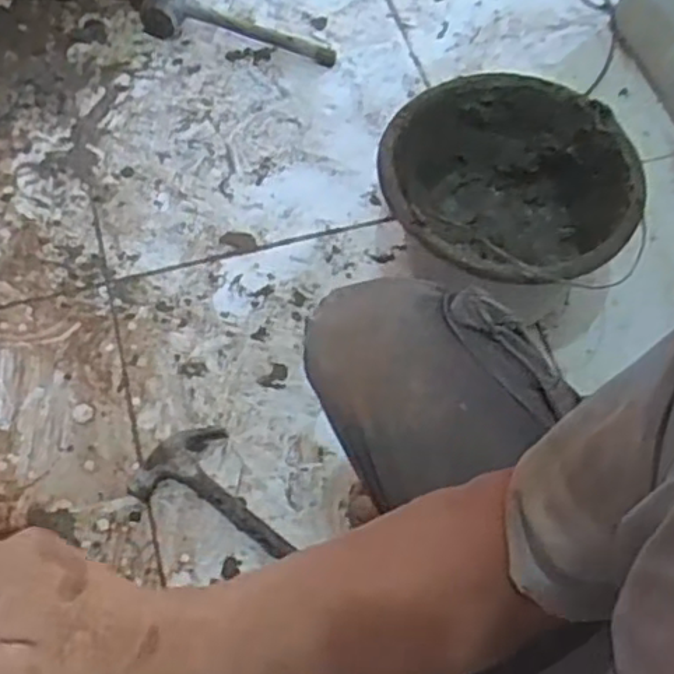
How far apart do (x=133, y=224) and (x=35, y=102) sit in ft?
0.894

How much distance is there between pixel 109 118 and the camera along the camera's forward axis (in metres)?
1.152

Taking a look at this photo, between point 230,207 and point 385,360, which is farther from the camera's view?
point 230,207

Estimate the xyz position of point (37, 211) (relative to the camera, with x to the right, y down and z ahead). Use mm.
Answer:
(-400, -167, 1073)

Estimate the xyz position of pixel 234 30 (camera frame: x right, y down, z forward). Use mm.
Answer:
(-155, -463, 1218)

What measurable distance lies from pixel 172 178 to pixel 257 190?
0.120m

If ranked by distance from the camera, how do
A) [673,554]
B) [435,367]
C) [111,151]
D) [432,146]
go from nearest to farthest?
[673,554]
[435,367]
[432,146]
[111,151]

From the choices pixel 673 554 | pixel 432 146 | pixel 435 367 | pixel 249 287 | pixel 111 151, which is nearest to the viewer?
pixel 673 554

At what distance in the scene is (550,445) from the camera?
379mm

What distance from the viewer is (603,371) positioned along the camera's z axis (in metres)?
0.972

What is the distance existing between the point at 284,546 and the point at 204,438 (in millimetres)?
153

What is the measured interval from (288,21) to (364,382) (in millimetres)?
894

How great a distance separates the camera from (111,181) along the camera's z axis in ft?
3.593

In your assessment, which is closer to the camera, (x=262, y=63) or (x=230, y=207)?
(x=230, y=207)

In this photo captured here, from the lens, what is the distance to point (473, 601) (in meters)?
0.371

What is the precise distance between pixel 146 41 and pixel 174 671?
1.102 metres

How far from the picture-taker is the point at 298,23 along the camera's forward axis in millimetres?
1224

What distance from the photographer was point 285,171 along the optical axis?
1.100 m

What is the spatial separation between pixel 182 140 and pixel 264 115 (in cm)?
12.4

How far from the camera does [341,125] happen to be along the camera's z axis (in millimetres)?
1138

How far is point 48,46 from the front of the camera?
1.218 m

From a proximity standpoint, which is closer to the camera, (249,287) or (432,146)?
(432,146)

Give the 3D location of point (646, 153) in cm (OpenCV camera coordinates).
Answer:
(44.0, -26.1, 114.0)
